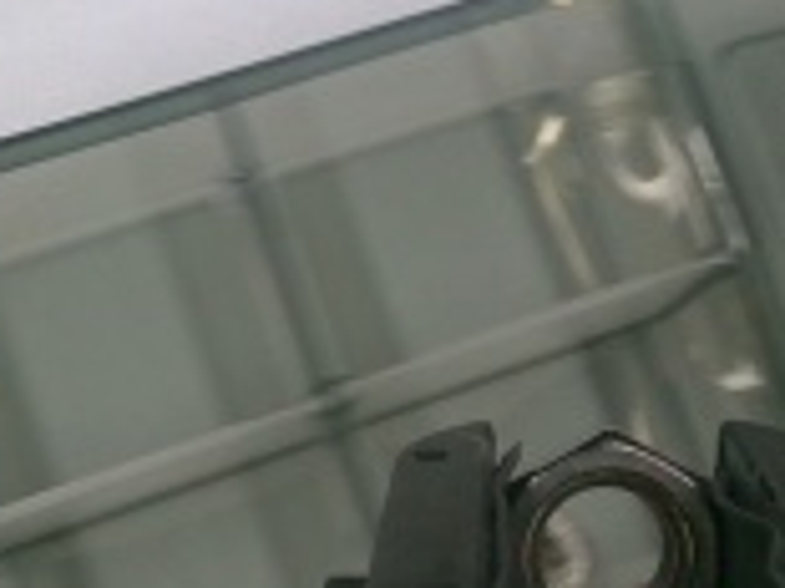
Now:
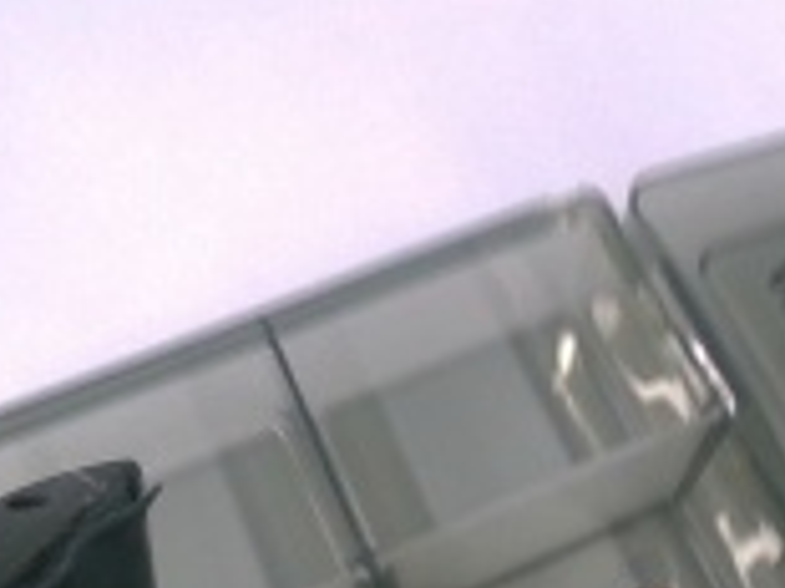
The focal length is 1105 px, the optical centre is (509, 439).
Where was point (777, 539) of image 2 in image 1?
[756, 379]
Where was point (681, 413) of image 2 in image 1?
[672, 222]
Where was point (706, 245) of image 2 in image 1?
[730, 35]
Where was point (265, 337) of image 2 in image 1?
[217, 98]
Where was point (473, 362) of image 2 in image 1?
[448, 136]
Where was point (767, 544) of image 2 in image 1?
[744, 380]
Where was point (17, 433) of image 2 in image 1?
out of view
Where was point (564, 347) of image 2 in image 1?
[549, 127]
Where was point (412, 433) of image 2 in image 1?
[374, 213]
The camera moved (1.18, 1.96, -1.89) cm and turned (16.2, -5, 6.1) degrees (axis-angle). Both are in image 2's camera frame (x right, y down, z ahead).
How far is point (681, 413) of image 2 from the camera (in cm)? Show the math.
In image 1: (672, 222)
Lens distortion: small
With the camera's turn undone = (672, 222) rotated by (-16.2, 5, -6.1) degrees = (761, 515)
Disparity in y = 515 - 413 = 102 px
Pixels from centre = 515 - 439 = 76 px
Depth = (focal length * move down - pixels from centre * move ahead) / disparity = (1105 * 1.96 - 76 * (-1.89)) / 102 = (2165.8 - (-143.64)) / 102 = 2309.44 / 102 = 22.6 cm
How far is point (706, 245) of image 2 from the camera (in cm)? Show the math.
In image 1: (730, 35)
Lens distortion: small
With the camera's turn undone = (730, 35) rotated by (-16.2, 5, -6.1) degrees = (789, 334)
Disparity in y = 334 - 245 = 89 px
Pixels from centre = 334 - 439 = -105 px
Depth = (focal length * move down - pixels from centre * move ahead) / disparity = (1105 * 1.96 - (-105) * (-1.89)) / 89 = (2165.8 - 198.45) / 89 = 1967.35 / 89 = 22.1 cm
